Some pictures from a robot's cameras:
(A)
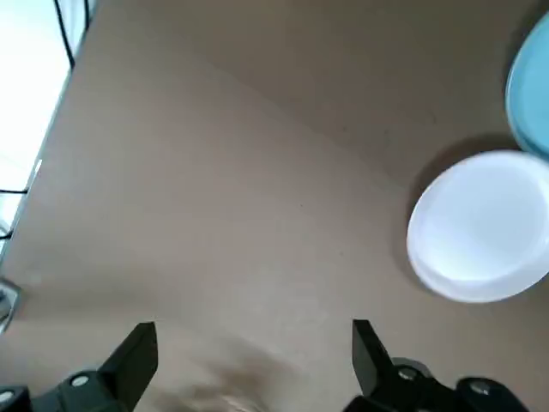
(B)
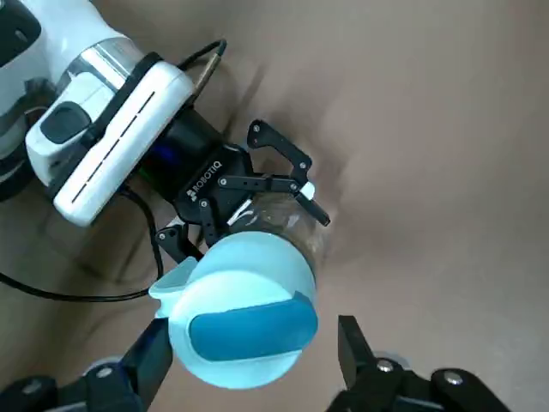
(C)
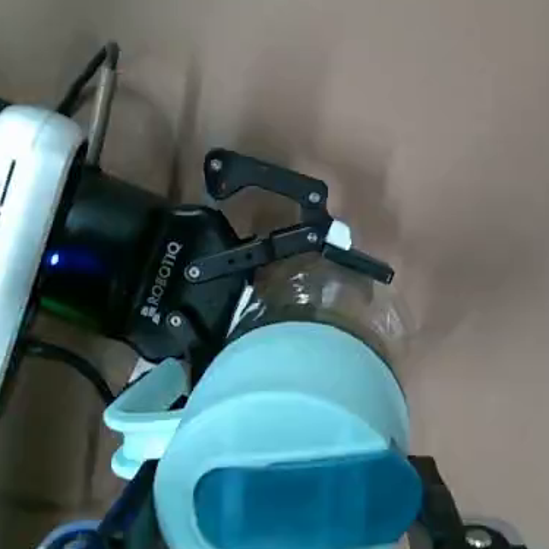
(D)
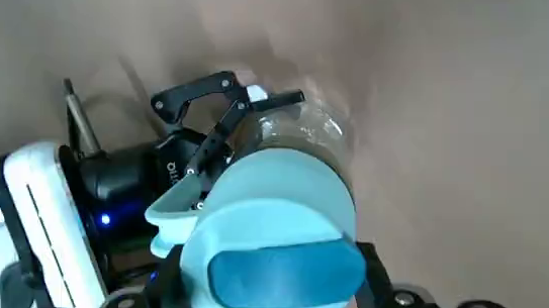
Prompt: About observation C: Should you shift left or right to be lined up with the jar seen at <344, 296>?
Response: Pretty sure it's right.

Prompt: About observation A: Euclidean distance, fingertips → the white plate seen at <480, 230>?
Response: The white plate seen at <480, 230> is 35.3 cm away.

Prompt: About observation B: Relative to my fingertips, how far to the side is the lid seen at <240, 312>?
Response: Around 0.6 cm to the left.

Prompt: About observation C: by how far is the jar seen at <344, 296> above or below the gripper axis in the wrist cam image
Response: Go 3.4 cm up.

